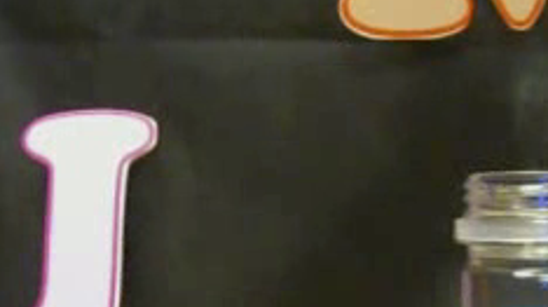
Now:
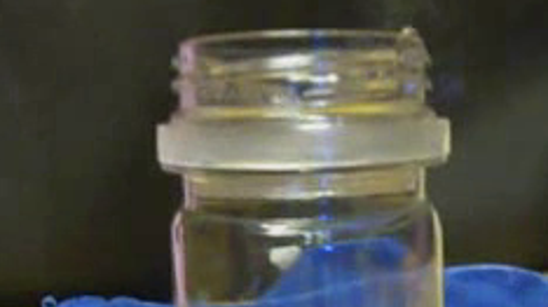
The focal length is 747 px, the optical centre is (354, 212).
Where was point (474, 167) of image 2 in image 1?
out of view
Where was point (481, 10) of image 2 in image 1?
out of view
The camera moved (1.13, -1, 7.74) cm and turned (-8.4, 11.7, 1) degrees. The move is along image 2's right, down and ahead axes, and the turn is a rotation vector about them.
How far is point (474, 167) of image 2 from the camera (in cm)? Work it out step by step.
Match in image 1: out of view, so can't triangulate
Estimated depth ≈ 66.1 cm
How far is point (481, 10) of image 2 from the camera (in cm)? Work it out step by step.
Match in image 1: out of view, so can't triangulate
Estimated depth ≈ 63.1 cm
